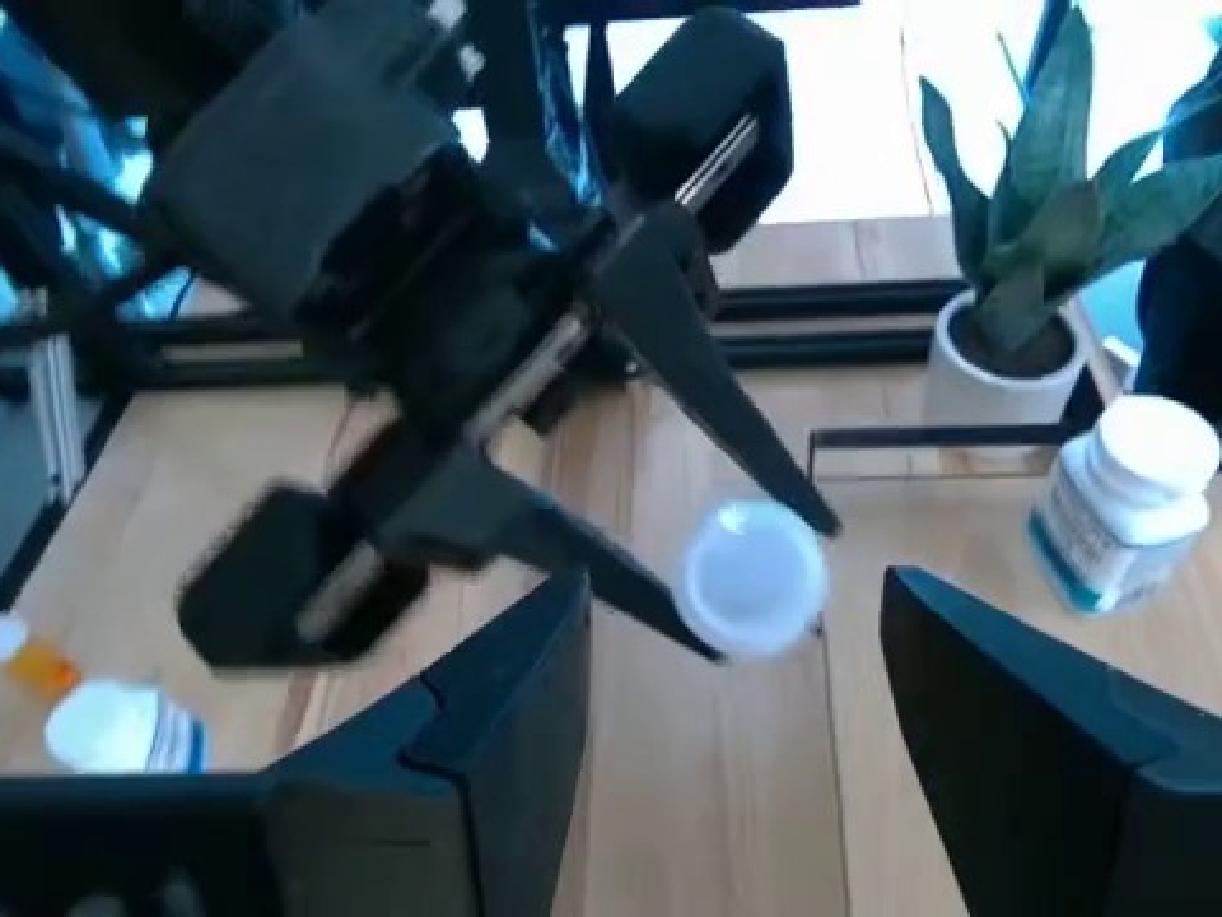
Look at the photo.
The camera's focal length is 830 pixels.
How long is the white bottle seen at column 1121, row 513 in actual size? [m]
~0.09 m
